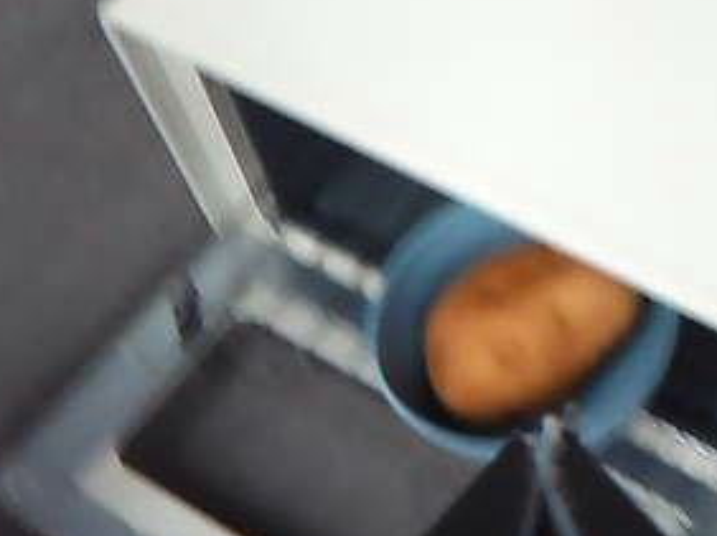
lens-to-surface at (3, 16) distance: 735 millimeters
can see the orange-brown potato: yes
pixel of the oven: (685, 44)
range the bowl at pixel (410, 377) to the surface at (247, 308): 149 millimeters
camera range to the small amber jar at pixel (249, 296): small amber jar not found
